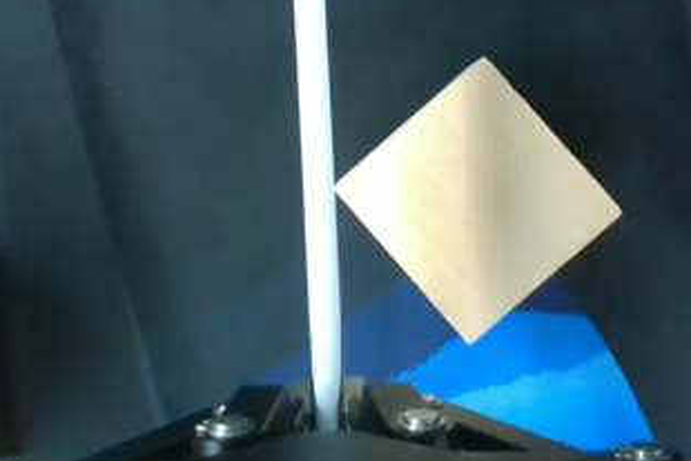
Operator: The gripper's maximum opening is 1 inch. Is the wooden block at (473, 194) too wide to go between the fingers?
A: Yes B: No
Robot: A
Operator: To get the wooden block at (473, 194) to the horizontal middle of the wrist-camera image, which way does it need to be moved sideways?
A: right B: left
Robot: B
